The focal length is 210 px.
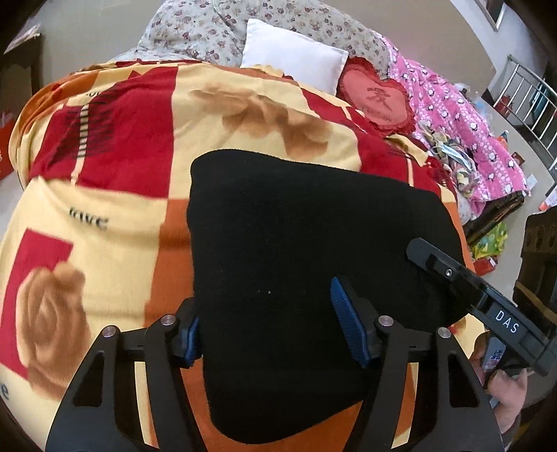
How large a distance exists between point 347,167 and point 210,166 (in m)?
0.212

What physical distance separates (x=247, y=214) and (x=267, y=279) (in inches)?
1.23

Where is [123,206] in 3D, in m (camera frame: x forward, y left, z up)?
(0.169, 0.148, 0.020)

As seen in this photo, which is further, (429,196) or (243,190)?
(429,196)

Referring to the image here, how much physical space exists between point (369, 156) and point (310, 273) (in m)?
0.257

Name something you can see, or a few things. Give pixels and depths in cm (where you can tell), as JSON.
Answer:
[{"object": "pink quilt", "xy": [467, 129]}, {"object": "patterned blanket", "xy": [115, 195], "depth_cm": 16.8}, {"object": "black pants", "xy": [306, 264], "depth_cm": 10.7}, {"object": "white pillow", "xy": [296, 59], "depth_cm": 56.2}, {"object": "red heart cushion", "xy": [379, 97], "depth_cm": 69.2}]

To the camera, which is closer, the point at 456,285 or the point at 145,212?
the point at 456,285

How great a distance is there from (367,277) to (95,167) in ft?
0.950

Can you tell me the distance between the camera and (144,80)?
0.208 metres

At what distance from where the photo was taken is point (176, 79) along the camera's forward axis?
0.250 m

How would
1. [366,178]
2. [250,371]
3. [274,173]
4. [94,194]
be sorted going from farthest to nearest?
[94,194], [366,178], [274,173], [250,371]

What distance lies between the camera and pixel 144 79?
0.210 m

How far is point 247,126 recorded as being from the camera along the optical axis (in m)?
0.232

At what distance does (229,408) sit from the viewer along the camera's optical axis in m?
0.064

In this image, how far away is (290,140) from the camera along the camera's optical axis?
0.253 metres

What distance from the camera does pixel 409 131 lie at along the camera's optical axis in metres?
0.759

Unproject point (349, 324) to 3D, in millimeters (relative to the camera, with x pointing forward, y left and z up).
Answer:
(81, -31, -41)

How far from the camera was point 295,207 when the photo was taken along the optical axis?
4.36 inches
